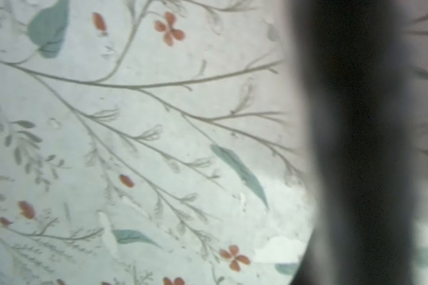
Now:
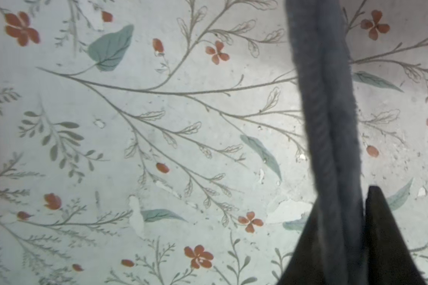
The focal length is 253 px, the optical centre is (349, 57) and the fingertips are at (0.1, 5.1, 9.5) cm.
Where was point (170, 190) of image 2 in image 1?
[139, 208]
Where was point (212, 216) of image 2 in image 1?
[189, 246]
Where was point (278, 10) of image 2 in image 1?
out of view
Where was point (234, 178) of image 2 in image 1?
[209, 201]
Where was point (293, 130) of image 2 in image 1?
[279, 141]
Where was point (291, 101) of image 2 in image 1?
[272, 99]
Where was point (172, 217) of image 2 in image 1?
[145, 241]
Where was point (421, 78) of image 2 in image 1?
out of view
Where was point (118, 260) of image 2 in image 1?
[98, 281]
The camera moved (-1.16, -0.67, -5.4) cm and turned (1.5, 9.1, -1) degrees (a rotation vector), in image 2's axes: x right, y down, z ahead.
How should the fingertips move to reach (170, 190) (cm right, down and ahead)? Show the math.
In image 1: (139, 208)
Lens distortion: small
With the camera's turn undone = (139, 208) rotated by (-1.5, -9.1, 1) degrees = (52, 239)
Disparity in x = 52 - 170 = -118 px
Pixels from centre = 52 - 349 = -297 px
Depth = (focal length × move right - pixels from centre × move ahead) / disparity = (253 × (-1.16) - (-297) × (-5.4)) / (-118) = (-293.48 - 1603.8) / (-118) = -1897.28 / (-118) = 16.1 cm
Right of the camera ≈ -11.5 cm
Down from the camera ≈ 7.8 cm
Offset = (right, down, depth) - fingertips = (-11.5, 7.8, 16.1) - (0.1, 5.1, 9.5) = (-11.6, 2.7, 6.6) cm
If I closed now, would that point be between the fingertips? no
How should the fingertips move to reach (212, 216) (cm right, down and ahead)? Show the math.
In image 1: (189, 246)
Lens distortion: small
With the camera's turn undone = (189, 246) rotated by (-1.5, -9.1, 1) degrees = (117, 279)
Disparity in x = 117 - 212 = -95 px
Pixels from centre = 117 - 349 = -232 px
Depth = (focal length × move right - pixels from centre × move ahead) / disparity = (253 × (-1.16) - (-232) × (-5.4)) / (-95) = (-293.48 - 1252.8) / (-95) = -1546.28 / (-95) = 16.3 cm
Right of the camera ≈ -8.9 cm
Down from the camera ≈ 9.6 cm
Offset = (right, down, depth) - fingertips = (-8.9, 9.6, 16.3) - (0.1, 5.1, 9.5) = (-9.0, 4.5, 6.8) cm
If I closed now, would that point be between the fingertips? no
